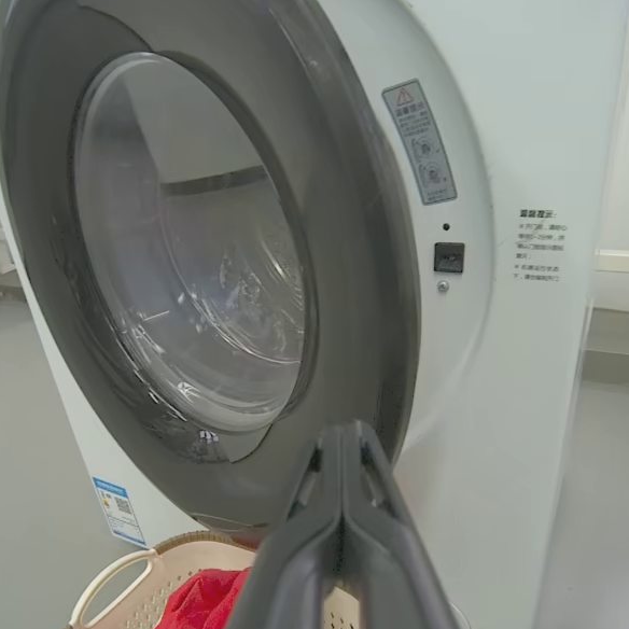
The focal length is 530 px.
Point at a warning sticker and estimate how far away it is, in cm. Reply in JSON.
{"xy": [403, 97], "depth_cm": 36.1}
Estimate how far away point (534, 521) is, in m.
0.437
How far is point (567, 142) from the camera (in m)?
0.316
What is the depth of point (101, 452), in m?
0.714
